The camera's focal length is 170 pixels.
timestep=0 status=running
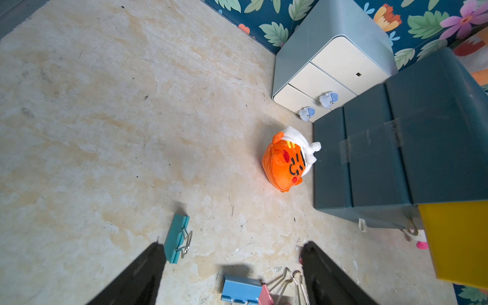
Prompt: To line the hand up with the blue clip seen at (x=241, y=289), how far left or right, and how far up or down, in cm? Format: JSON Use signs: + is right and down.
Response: {"right_cm": 0.6, "down_cm": 16.3}

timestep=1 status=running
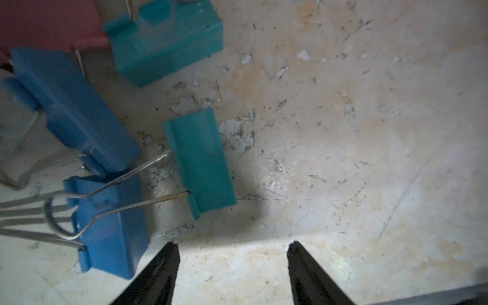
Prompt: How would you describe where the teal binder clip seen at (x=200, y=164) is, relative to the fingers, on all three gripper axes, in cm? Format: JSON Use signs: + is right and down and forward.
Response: {"right_cm": -2.0, "down_cm": -4.0, "forward_cm": 2.0}

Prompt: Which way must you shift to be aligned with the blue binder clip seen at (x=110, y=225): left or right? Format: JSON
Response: {"estimate": "left"}

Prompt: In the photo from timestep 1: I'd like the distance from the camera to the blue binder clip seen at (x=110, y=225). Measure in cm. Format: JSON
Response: {"estimate_cm": 8.8}

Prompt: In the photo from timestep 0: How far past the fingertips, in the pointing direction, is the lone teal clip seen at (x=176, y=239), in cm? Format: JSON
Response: {"estimate_cm": 8.2}

